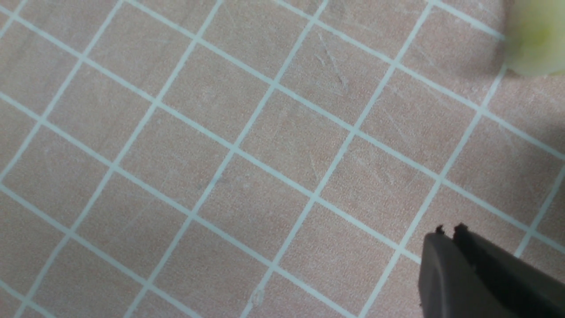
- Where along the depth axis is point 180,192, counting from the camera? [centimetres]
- 21.3 centimetres
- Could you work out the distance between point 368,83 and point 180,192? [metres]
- 0.115 metres
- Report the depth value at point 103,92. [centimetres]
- 22.3 centimetres
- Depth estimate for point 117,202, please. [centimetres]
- 21.4 centimetres
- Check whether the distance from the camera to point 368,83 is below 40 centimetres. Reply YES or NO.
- YES
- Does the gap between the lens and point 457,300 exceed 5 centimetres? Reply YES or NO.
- YES
